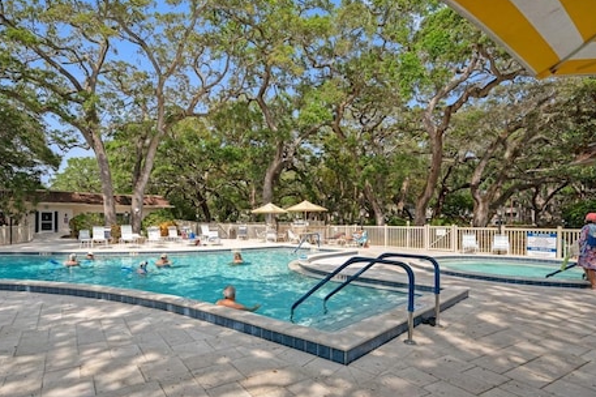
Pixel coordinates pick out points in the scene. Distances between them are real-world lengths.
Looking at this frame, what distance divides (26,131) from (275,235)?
486 inches

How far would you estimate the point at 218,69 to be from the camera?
17720 mm

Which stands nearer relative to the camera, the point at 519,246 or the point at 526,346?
the point at 526,346

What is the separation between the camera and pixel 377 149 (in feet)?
69.0

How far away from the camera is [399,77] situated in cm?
1462

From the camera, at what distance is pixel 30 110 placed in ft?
47.5

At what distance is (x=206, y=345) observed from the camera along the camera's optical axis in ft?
11.0

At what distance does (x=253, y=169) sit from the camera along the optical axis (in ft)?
68.7

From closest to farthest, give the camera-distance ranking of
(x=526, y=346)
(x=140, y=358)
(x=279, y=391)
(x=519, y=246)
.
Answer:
1. (x=279, y=391)
2. (x=140, y=358)
3. (x=526, y=346)
4. (x=519, y=246)

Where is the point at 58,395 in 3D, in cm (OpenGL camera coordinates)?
(-178, -145, -230)

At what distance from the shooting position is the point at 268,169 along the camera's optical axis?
68.4 feet

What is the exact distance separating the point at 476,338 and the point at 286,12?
15.9 metres

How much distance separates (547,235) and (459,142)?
38.2ft

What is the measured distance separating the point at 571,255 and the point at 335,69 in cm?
1245

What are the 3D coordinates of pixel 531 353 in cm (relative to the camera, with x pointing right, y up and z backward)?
(218, -148, -352)

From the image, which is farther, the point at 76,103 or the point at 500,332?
the point at 76,103

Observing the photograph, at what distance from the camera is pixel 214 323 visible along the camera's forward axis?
13.4ft

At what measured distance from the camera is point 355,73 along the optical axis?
57.0 ft

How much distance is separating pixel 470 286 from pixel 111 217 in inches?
628

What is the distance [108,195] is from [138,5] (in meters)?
8.78

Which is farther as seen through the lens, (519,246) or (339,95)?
(339,95)

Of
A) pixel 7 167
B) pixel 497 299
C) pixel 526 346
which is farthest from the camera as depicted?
pixel 7 167

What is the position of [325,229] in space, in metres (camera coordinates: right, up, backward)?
(1.21, -1.54, -17.19)
